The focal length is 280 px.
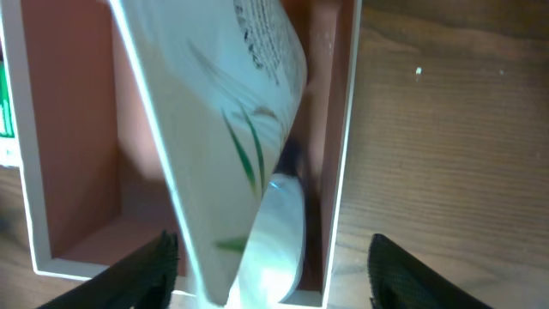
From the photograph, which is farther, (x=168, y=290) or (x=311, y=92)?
(x=311, y=92)

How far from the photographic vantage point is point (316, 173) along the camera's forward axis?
24.2 cm

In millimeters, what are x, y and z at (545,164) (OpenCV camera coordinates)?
(221, 9, 222)

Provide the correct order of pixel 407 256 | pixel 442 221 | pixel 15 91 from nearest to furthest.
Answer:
pixel 407 256, pixel 15 91, pixel 442 221

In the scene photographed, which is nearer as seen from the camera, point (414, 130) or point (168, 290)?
point (168, 290)

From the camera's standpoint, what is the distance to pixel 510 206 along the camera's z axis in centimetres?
23.1

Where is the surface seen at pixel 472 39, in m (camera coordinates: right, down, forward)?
(0.153, -0.087, 0.210)

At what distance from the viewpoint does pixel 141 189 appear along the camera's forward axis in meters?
0.26

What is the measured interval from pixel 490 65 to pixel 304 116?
0.485 feet

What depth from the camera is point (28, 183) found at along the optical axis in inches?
6.87

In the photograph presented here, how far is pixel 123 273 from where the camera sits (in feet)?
0.23

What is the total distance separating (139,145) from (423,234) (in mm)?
267

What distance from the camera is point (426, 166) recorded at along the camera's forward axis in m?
0.23

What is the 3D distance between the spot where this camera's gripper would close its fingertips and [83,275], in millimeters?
161

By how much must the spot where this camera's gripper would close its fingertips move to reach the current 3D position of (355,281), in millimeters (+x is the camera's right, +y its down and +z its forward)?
(79, 86, 165)

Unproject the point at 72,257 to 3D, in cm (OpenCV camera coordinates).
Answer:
(-14.5, 7.6, 20.1)

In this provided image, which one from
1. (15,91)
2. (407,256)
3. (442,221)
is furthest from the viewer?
(442,221)

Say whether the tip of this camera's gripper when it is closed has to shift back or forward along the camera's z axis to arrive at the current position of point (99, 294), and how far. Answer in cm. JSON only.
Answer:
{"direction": "back", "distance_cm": 3.3}

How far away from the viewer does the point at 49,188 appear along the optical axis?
188 mm

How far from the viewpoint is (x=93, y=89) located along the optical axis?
218 mm

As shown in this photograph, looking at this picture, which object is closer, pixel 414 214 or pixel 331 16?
pixel 331 16

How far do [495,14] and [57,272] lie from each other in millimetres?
358

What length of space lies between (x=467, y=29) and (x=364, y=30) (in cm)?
7.6

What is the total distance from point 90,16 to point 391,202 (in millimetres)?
283

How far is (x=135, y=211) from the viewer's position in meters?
0.27

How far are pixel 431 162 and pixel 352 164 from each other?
0.07m

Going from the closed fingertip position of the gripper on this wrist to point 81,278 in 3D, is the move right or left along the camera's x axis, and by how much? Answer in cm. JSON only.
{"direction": "left", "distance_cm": 12.5}
